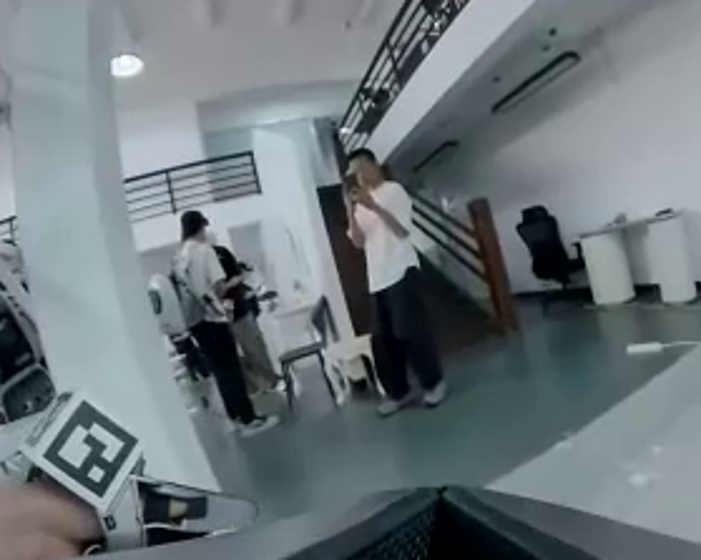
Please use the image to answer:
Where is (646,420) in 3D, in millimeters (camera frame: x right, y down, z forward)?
(1323, 656, 1317)

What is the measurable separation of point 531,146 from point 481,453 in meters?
3.70

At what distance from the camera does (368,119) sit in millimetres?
5514

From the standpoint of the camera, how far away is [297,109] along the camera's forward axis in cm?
677.3

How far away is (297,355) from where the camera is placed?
3133 millimetres

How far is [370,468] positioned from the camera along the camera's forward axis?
5.553 ft

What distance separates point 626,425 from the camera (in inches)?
50.81

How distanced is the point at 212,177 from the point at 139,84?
183.9 centimetres

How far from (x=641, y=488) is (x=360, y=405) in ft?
6.08

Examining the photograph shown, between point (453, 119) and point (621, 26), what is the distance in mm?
2197

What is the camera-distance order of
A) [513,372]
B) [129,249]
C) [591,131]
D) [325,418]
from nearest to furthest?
[129,249]
[513,372]
[325,418]
[591,131]

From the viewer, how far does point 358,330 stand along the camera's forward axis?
3188 mm

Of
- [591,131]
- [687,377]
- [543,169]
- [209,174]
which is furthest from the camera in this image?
[209,174]

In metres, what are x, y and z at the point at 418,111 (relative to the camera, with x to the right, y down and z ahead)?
(0.650, -1.774, 3.774)

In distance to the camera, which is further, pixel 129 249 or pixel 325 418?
pixel 325 418

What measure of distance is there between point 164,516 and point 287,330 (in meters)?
3.33

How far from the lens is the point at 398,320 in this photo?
221.7 cm

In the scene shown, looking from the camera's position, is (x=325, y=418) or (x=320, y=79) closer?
(x=325, y=418)

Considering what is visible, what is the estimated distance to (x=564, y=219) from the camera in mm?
3743

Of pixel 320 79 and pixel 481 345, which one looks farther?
pixel 320 79

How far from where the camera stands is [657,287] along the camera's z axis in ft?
9.30

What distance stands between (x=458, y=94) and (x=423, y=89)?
1.305 ft

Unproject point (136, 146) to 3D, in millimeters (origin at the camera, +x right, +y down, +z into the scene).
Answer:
(-3295, -1988, 5565)
